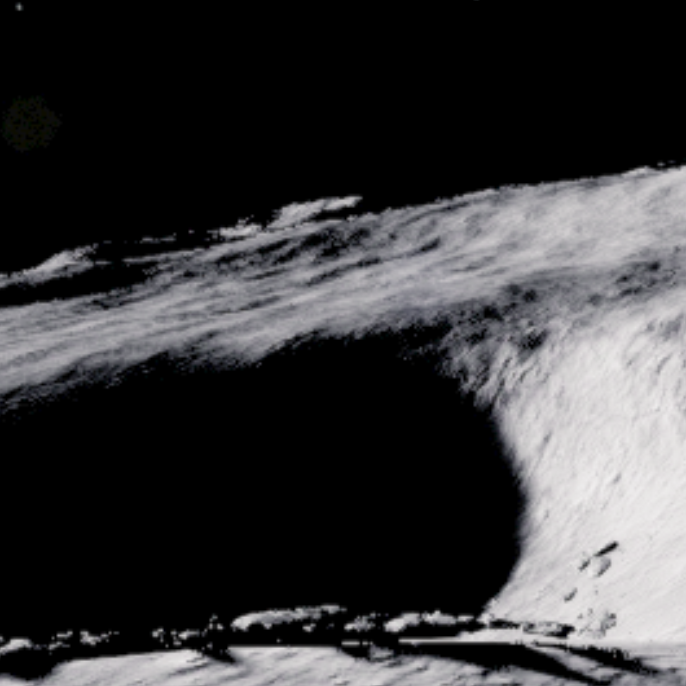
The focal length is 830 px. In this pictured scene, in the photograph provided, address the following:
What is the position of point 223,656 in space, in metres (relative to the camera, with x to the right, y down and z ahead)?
(-2.88, 6.71, 19.71)

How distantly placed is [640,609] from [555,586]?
34.0 feet

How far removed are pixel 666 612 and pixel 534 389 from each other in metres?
35.8

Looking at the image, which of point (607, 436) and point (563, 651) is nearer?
point (563, 651)

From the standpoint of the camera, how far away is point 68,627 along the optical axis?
70156mm

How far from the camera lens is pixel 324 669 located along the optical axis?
61.7 ft

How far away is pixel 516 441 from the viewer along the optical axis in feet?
274

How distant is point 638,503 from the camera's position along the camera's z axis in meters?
67.7

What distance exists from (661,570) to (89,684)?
47.1 m

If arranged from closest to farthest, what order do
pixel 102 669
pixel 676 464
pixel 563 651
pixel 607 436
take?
pixel 102 669 → pixel 563 651 → pixel 676 464 → pixel 607 436

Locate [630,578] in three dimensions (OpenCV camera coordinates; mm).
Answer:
(17059, 13868, 59840)

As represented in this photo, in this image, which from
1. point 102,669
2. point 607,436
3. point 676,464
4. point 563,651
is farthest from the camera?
point 607,436

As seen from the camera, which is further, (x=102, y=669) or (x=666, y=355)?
(x=666, y=355)

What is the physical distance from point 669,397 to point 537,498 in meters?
13.4

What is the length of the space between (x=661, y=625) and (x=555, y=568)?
16.7 m

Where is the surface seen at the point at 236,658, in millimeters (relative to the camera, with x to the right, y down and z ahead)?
(-2570, 6682, 19540)

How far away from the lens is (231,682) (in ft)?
59.6

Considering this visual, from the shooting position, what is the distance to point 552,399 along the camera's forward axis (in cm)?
8400

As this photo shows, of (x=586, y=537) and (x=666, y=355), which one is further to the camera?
(x=666, y=355)

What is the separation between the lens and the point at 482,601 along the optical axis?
67.0 meters

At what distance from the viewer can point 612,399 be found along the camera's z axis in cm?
7858

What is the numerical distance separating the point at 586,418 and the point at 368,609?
2534cm

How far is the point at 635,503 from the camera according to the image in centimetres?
6786
